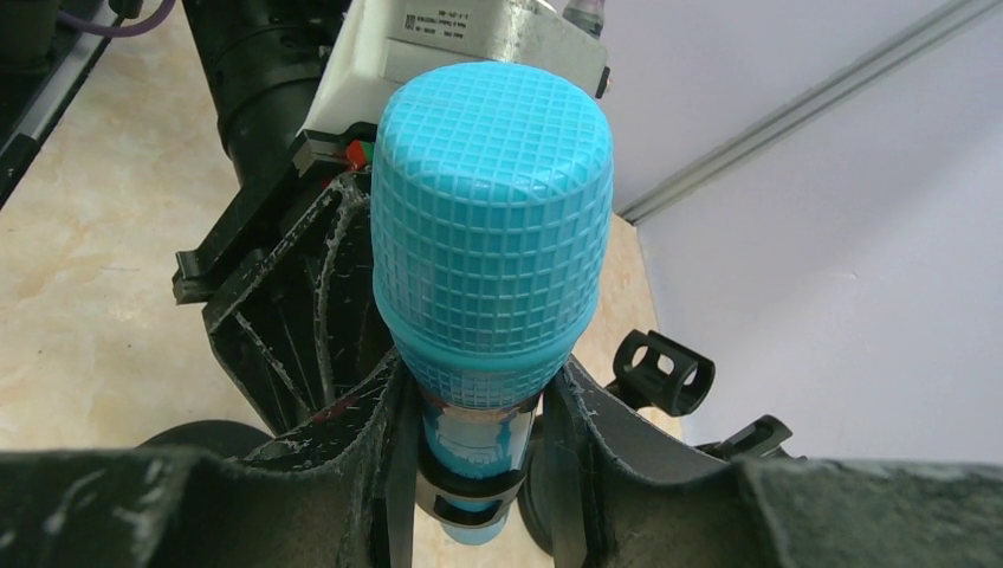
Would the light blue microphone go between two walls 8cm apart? yes
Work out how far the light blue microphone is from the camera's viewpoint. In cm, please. 7.1
